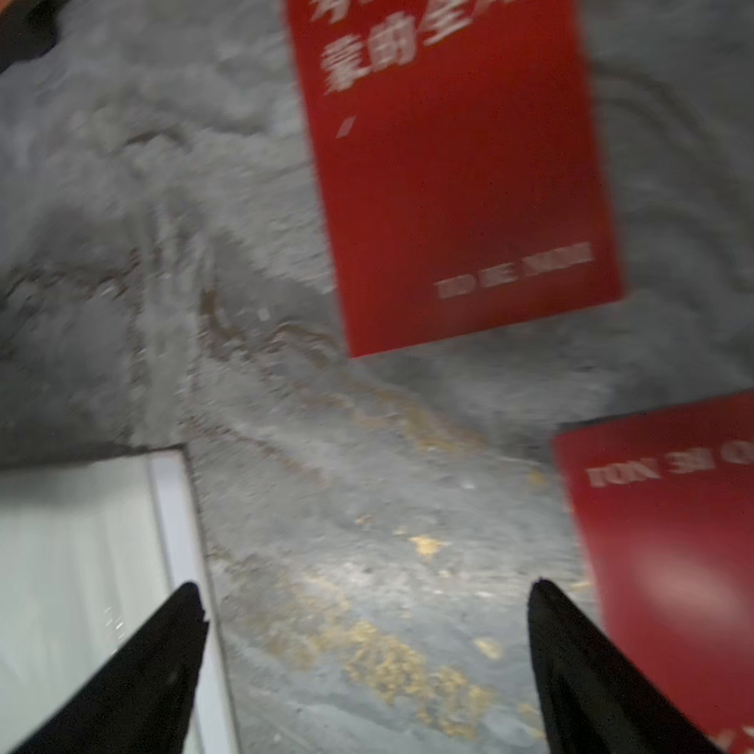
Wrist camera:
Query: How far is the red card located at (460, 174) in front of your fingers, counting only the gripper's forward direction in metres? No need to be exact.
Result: 0.09 metres from the fingertips.
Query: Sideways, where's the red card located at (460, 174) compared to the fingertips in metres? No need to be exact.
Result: It comes to 0.03 metres to the right.
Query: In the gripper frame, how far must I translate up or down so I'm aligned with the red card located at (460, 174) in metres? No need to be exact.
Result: Nudge it 0.08 metres up.
